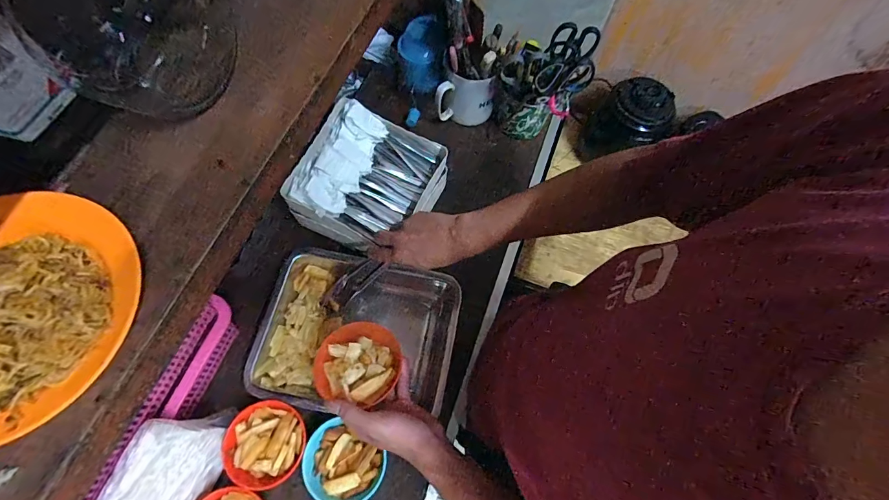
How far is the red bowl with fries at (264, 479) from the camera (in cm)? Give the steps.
Endpoints: (262, 400), (262, 491)
Physical span ≈ 13.0 cm
Apparent span = 491 - 400 = 91 px
Focal length ≈ 400 px
Depth = focal length · physical span / apparent span = 400 · 13.0 / 91 = 57.1 cm
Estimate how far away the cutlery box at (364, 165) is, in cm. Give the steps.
Endpoints: (310, 144), (432, 209)
Physical span ≈ 23.7 cm
Apparent span = √((432 - 310)² + (209 - 144)²) = 138 px
Depth = focal length · physical span / apparent span = 400 · 23.7 / 138 = 68.7 cm
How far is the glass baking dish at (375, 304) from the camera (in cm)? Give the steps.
Endpoints: (261, 320), (451, 358)
Physical span ≈ 32.1 cm
Apparent span = √((451 - 261)² + (358 - 320)²) = 194 px
Depth = focal length · physical span / apparent span = 400 · 32.1 / 194 = 66.2 cm
